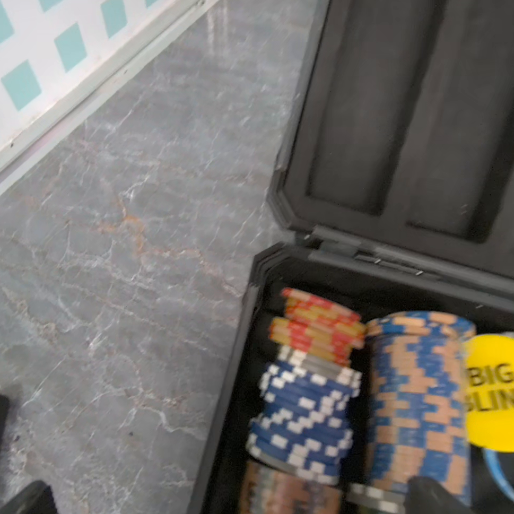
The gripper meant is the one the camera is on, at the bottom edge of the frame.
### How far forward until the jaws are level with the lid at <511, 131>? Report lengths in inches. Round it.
5 in

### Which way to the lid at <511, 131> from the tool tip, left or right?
Right

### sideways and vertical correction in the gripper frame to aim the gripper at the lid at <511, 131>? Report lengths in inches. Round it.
Right: 5 in / up: 3 in

